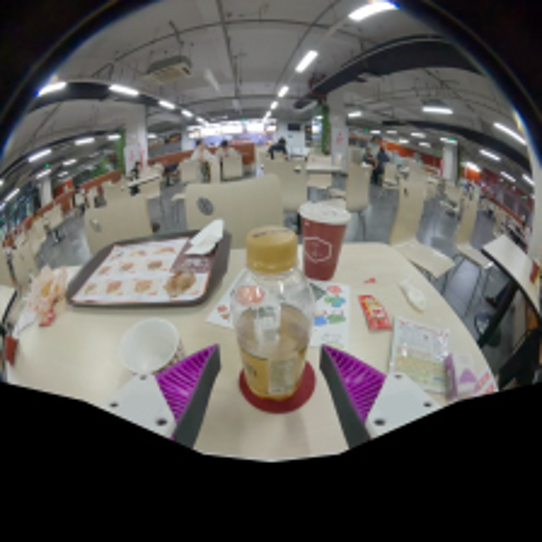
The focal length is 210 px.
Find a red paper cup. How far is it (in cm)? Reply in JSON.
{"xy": [323, 226], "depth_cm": 31.4}
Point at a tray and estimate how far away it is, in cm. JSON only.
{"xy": [221, 260], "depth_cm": 39.6}
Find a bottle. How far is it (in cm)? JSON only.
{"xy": [272, 306], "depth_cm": 11.8}
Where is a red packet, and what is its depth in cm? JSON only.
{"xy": [376, 318], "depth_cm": 30.0}
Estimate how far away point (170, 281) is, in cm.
37.4
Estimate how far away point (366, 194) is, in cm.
166.2
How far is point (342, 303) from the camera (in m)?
0.333
